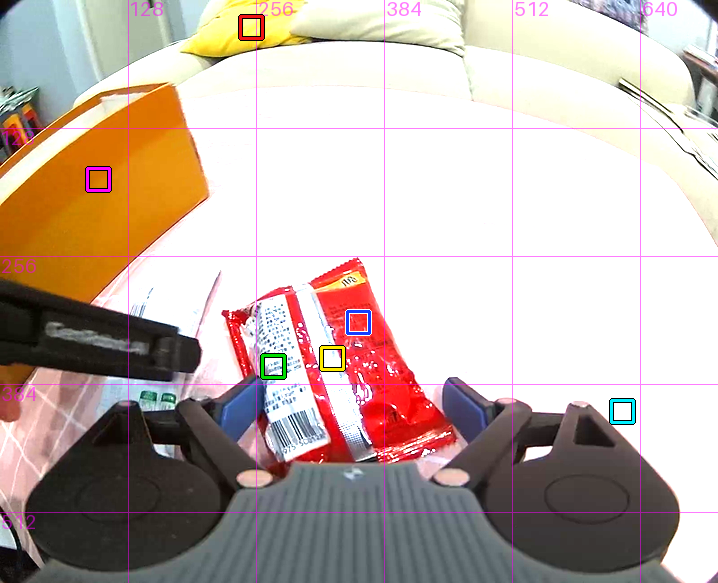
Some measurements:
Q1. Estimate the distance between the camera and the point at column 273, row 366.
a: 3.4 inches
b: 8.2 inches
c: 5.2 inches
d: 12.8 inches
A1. c

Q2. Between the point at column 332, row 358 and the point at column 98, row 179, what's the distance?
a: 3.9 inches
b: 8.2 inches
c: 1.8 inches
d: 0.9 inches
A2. b

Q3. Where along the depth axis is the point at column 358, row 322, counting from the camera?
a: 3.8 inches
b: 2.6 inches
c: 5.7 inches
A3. c

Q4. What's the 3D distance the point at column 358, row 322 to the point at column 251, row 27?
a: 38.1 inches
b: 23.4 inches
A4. a

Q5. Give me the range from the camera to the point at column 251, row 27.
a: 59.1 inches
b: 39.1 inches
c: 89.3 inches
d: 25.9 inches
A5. d

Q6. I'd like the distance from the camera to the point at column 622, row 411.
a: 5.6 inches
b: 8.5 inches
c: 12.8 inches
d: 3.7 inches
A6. a

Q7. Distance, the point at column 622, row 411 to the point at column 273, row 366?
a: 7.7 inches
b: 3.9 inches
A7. a

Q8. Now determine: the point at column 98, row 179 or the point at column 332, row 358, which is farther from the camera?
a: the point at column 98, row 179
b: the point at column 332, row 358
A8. a

